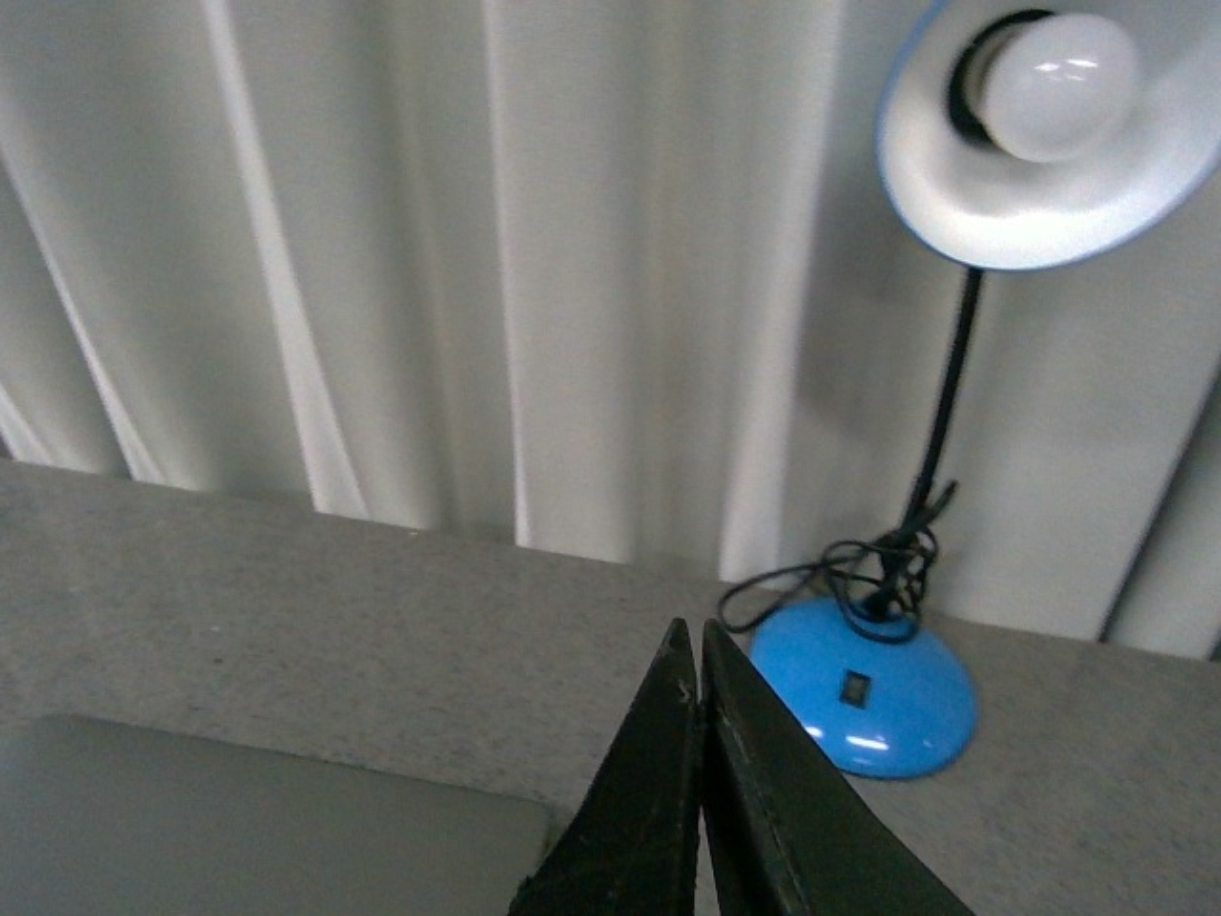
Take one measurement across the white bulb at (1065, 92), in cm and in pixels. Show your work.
Actual size ~ 4.9 cm
Edges: (1011, 38), (1110, 137)
Size in pixels = sqrt((1110 - 1011)**2 + (137 - 38)**2) = 140 px
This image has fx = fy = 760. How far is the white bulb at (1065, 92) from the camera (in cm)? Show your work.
Distance from the camera = focal length * actual size / size in pixels = 760 * 4.9 / 140 = 26.6 cm
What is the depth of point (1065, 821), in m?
0.408
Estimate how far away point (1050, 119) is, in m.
0.265
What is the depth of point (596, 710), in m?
0.463
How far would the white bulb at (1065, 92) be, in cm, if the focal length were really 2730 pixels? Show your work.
Distance from the camera = focal length * actual size / size in pixels = 2730 * 4.9 / 140 = 95.6 cm
